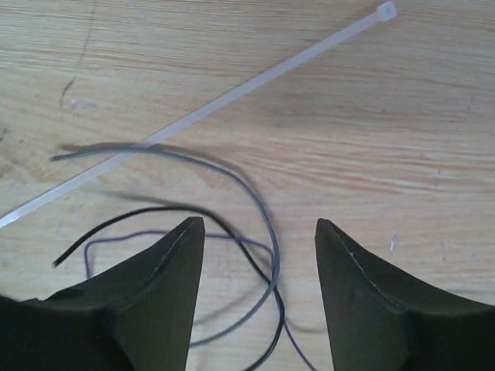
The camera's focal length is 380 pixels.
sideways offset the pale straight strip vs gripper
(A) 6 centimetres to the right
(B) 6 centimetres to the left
(A)
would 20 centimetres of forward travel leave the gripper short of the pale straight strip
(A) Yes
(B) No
(B)
